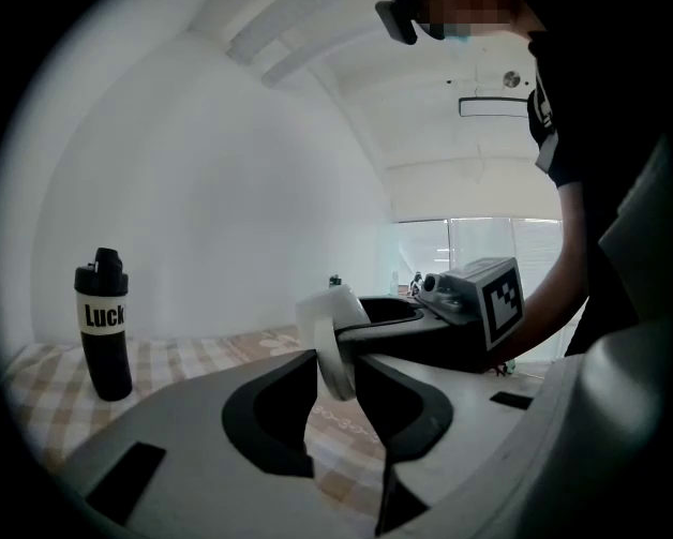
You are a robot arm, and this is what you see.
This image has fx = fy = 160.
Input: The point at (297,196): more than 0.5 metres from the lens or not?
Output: Yes
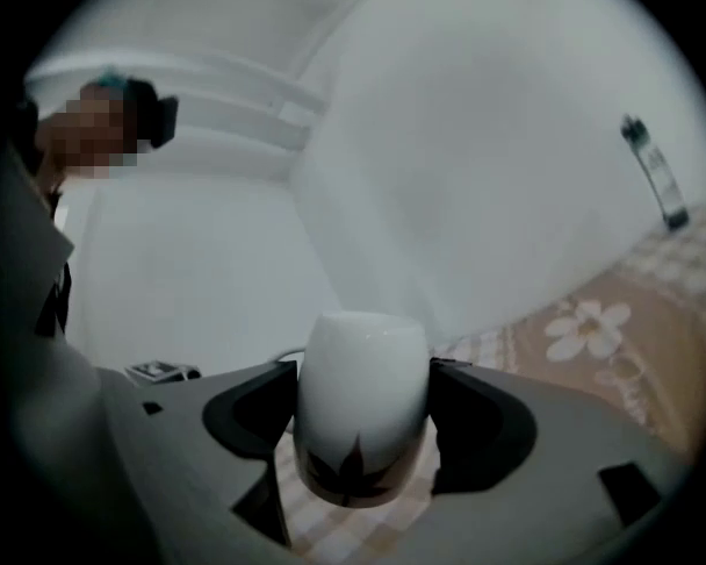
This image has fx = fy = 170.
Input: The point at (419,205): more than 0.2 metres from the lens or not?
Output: Yes
